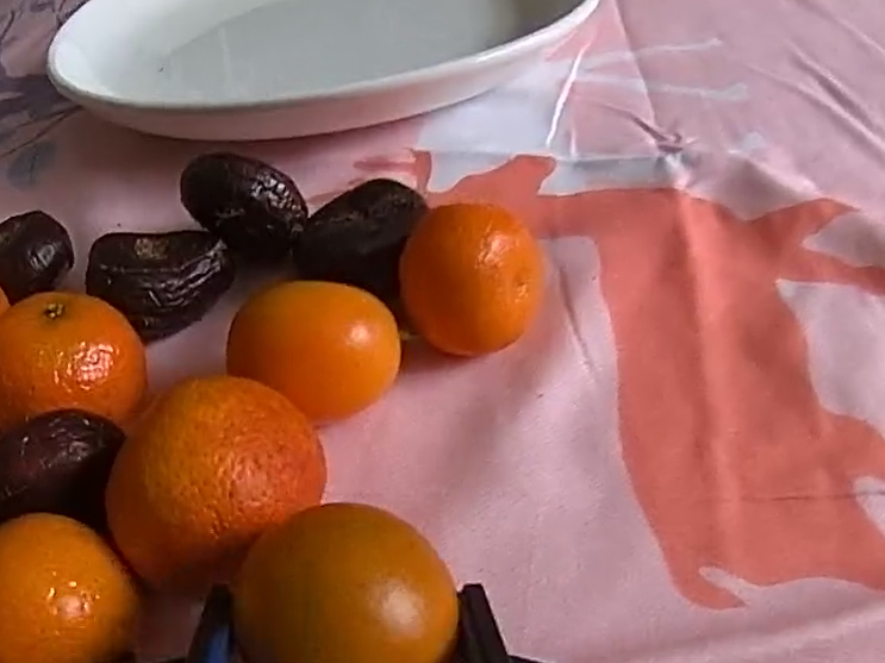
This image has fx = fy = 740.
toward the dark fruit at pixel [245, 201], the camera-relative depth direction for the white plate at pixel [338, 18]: closer
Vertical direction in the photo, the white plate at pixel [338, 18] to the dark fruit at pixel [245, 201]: down.
